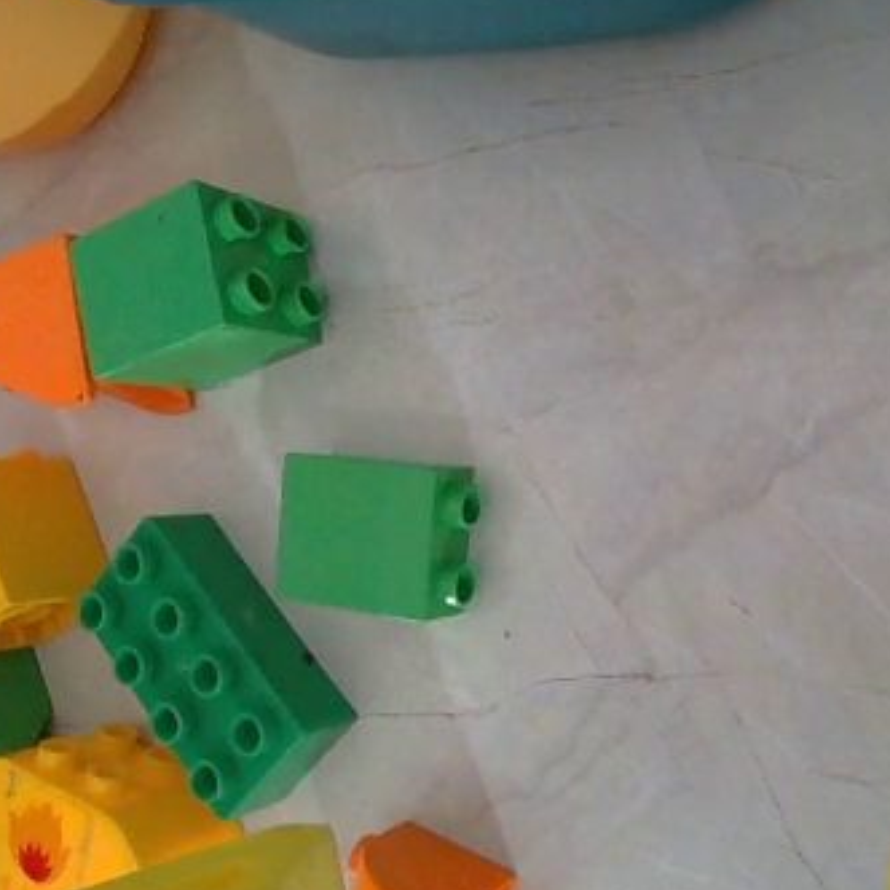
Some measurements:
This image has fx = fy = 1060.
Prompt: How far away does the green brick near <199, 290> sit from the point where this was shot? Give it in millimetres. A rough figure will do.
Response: 212

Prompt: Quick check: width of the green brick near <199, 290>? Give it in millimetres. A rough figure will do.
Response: 49

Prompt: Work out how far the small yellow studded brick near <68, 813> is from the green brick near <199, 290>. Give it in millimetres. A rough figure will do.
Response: 117

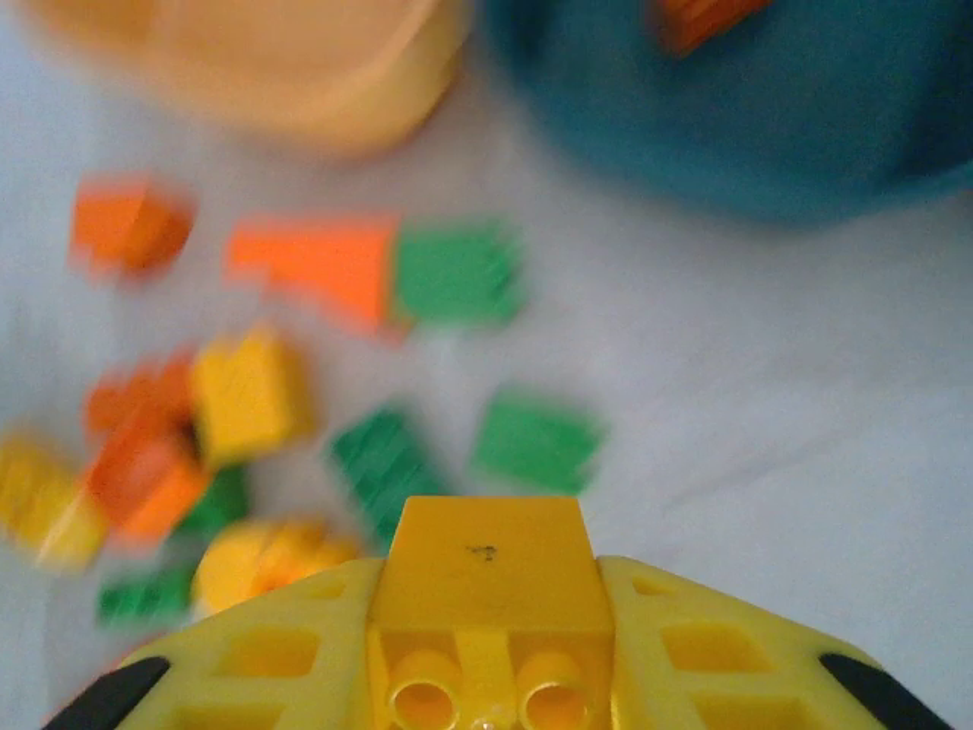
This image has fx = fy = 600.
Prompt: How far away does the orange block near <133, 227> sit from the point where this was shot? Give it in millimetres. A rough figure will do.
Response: 228

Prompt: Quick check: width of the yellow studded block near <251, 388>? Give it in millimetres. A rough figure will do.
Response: 39

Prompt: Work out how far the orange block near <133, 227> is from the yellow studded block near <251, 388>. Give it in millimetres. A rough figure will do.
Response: 81

